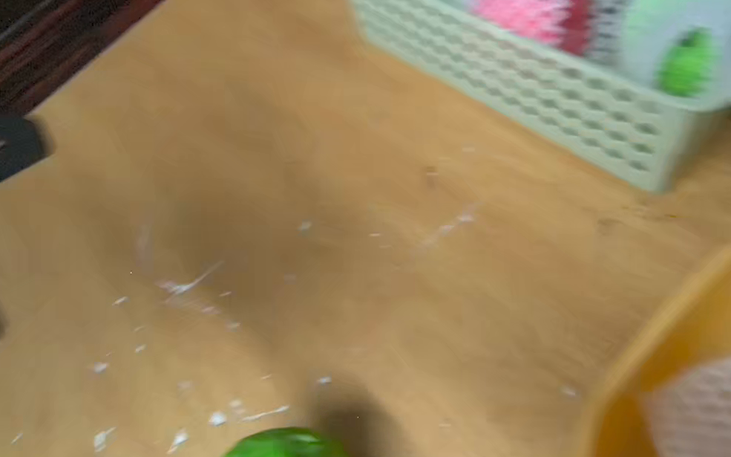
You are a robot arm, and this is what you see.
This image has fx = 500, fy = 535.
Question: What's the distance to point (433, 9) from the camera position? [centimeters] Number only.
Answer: 32.2

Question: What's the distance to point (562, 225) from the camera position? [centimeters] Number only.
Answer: 30.5

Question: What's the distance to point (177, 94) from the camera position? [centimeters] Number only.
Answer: 48.6

